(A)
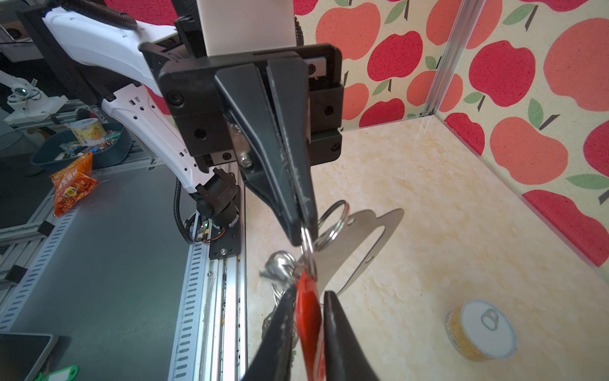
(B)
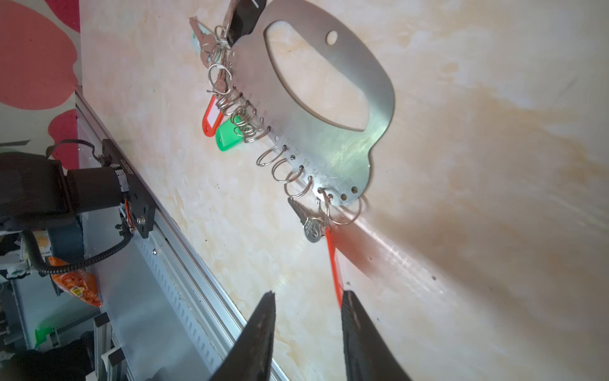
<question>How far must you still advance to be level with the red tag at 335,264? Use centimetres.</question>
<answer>4.9</answer>
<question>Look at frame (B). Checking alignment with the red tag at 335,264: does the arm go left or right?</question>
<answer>right</answer>
